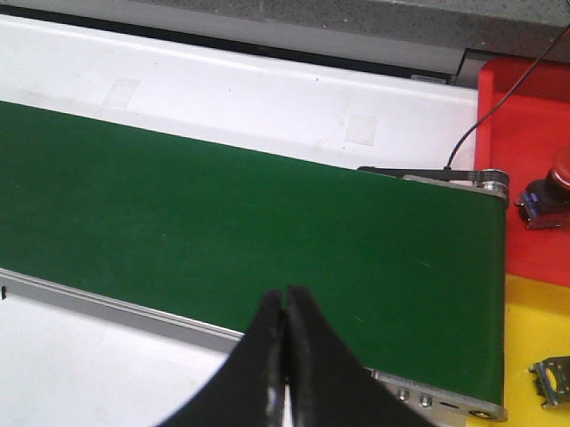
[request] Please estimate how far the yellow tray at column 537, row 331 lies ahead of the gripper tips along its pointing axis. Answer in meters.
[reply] 0.193 m forward.
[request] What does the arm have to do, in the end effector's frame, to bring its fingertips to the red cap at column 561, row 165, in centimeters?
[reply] In the end effector's frame, the offset from the fingertips to the red cap at column 561, row 165 is 21.0 cm to the right, 2.1 cm down and 23.2 cm forward.
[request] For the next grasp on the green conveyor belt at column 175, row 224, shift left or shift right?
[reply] left
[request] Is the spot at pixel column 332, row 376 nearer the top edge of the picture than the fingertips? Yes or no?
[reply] No.
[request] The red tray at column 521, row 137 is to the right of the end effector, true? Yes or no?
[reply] yes
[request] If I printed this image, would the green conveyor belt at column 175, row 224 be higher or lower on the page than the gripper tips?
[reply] The green conveyor belt at column 175, row 224 is higher in the image.
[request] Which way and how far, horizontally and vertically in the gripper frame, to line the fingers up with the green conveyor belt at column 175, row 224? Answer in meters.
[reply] Move the gripper 0.086 m to the left and 0.061 m down.
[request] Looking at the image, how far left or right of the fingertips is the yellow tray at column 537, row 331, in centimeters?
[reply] Close to 19.6 cm to the right.
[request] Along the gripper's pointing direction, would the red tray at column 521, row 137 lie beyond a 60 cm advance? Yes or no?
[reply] no
